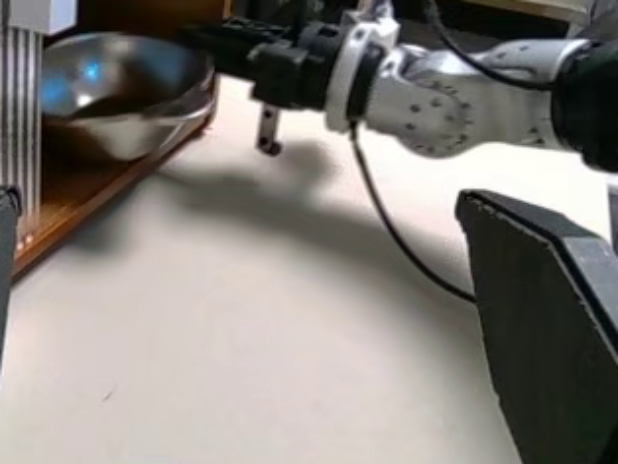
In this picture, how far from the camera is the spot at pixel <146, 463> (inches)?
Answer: 11.1 inches
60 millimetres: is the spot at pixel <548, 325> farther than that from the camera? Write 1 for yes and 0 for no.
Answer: 1
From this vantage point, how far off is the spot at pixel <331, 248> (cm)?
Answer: 43.7 centimetres
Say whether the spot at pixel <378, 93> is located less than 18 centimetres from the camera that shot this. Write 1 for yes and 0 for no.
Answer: 0
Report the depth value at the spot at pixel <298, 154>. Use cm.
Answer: 54.5 centimetres
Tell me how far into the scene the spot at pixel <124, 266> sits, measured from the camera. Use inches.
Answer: 15.2 inches
